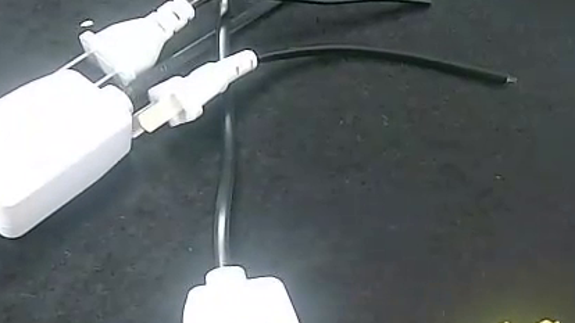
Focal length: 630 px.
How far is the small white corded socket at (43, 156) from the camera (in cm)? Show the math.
Physical size ≈ 3.5 cm
Edge pixels: (7, 94), (69, 200)
Size in pixels = √((69 - 7)² + (200 - 94)²) = 123 px
Distance from the camera = focal length × physical size / size in pixels = 630 × 3.5 / 123 = 17.9 cm
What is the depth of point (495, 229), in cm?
24.6
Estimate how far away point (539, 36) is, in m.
0.314
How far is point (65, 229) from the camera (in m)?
0.193
